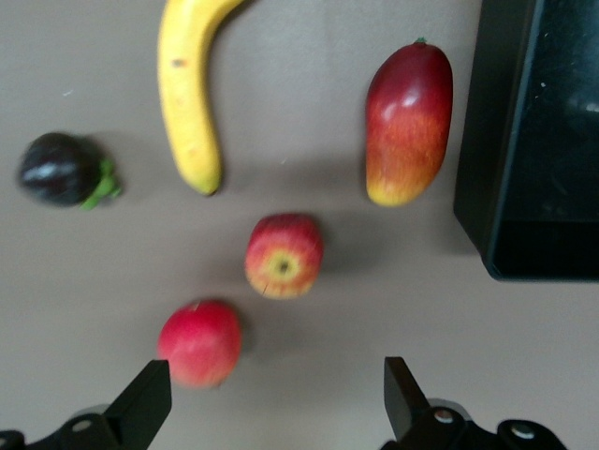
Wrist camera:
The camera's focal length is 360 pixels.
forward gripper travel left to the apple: 131 millimeters.
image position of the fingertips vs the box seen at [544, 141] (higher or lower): Lower.
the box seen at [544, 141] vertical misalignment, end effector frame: Up: 124 millimeters.
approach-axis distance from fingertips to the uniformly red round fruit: 155 millimeters.
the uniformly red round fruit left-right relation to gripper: Left.
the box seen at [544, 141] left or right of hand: Right.
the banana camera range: 276 millimeters.
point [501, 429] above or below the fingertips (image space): Below.
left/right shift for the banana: Left: 78 millimeters.
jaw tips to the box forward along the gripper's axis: 152 millimeters.
